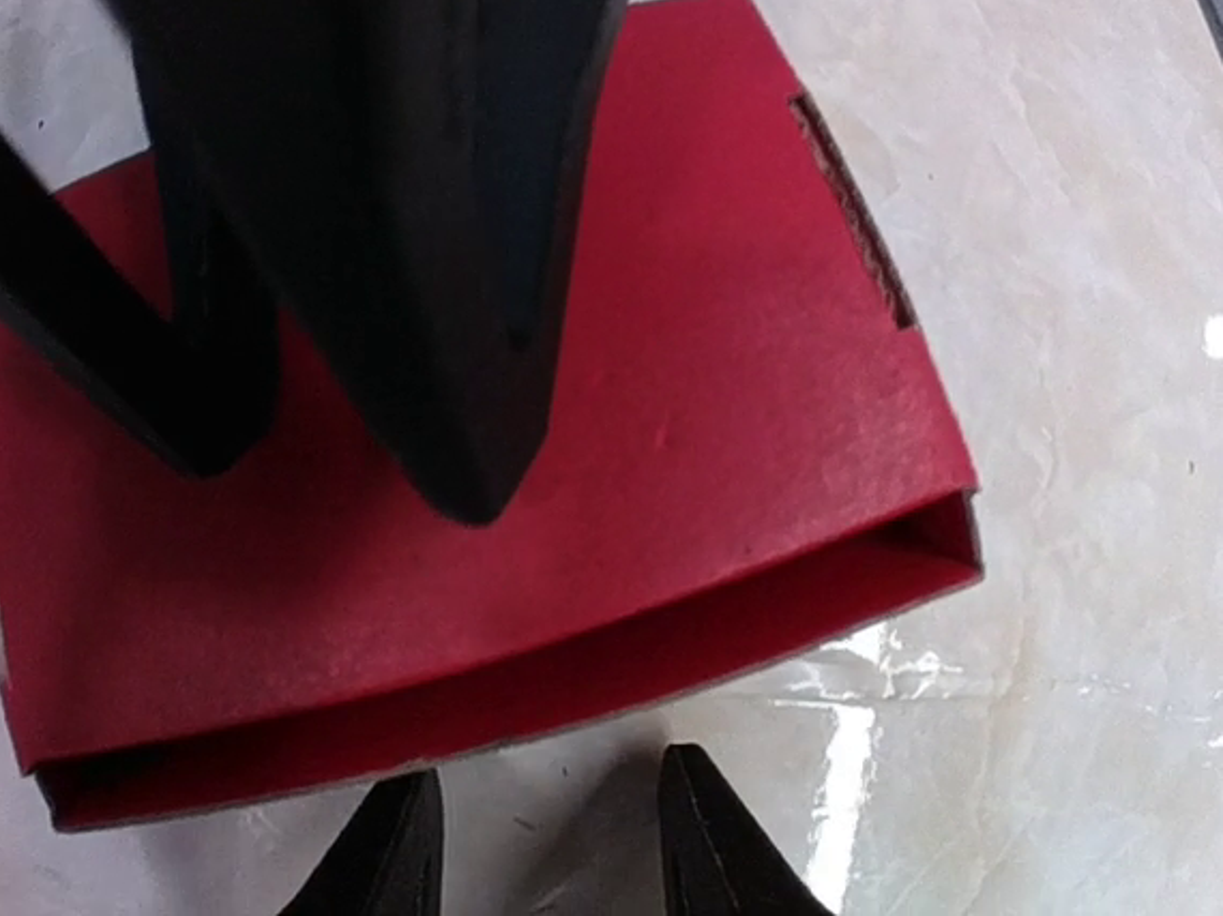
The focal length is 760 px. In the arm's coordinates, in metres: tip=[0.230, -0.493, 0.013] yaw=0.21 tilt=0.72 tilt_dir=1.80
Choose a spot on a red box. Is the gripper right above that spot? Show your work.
Red box: at (747, 485)
Where the gripper would land: (548, 772)
Offset right in the picture ≈ 0.022 m
Offset up in the picture ≈ 0.036 m
Picture right, in the arm's axes = (cos(yaw), sin(yaw)) = (cos(0.21), sin(0.21)) = (0.978, 0.208)
Picture up, in the arm's axes = (-sin(yaw), cos(yaw)) = (-0.208, 0.978)
Move = offset right × picture right + offset up × picture up = 0.022 × (0.978, 0.208) + 0.036 × (-0.208, 0.978) = (0.014, 0.040) m
Goal = tip + move = (0.230, -0.493) + (0.014, 0.040) = (0.244, -0.453) m
Length of the move = √(0.014² + 0.040²) = 0.042 m
Lined up (within 0.02 m)? 0.042 ≥ 0.02, so no
